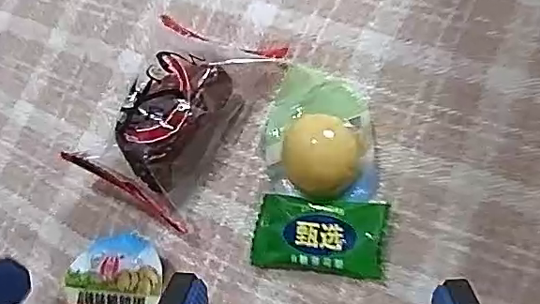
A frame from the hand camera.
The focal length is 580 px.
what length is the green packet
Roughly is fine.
4 cm

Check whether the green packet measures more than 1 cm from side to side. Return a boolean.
true

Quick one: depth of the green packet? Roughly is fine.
18 cm

